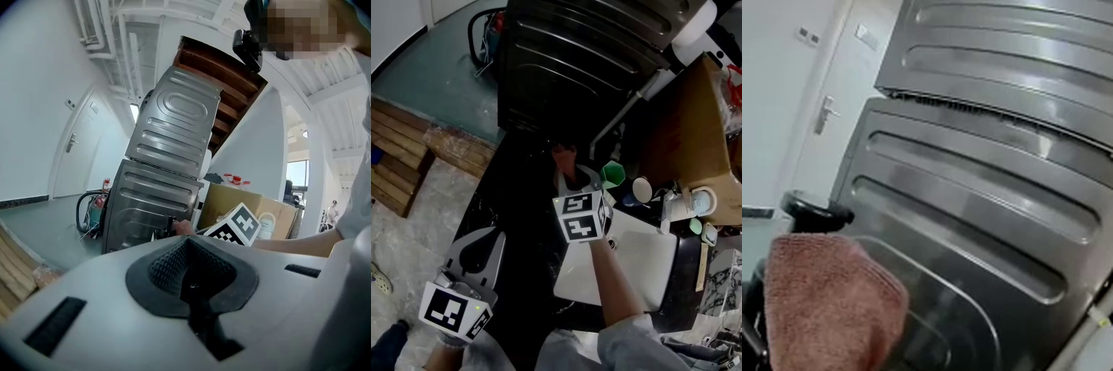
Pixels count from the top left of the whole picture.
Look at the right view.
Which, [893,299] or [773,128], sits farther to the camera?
[773,128]

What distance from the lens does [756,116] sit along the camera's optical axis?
1.616 meters

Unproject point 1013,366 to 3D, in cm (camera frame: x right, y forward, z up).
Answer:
(15.2, 35.7, -25.8)

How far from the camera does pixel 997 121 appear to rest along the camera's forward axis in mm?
436

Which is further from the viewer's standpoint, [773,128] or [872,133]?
[773,128]

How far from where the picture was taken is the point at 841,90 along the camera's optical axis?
7.259 ft

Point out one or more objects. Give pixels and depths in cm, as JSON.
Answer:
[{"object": "cloth", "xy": [822, 337], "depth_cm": 7.4}]

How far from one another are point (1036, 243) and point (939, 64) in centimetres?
33.3

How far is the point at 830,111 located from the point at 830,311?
2.347 metres

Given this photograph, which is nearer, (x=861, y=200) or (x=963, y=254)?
(x=963, y=254)

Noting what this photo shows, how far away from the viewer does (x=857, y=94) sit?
237.6 cm

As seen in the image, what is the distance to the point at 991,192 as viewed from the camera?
1.381 ft

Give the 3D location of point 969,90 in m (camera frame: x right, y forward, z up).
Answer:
(0.072, 0.460, 0.155)

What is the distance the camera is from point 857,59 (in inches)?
88.60

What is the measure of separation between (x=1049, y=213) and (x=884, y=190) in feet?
0.914

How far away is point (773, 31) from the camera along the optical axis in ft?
5.071

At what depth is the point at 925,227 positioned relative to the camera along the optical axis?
1.493 feet

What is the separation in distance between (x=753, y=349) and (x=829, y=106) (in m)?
2.317
